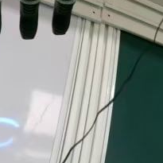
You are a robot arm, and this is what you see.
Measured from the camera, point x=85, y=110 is 59.4 cm away.
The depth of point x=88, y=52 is 64.1 cm.
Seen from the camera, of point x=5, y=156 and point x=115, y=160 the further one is point x=115, y=160.
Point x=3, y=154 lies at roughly 50.3 cm from the camera.
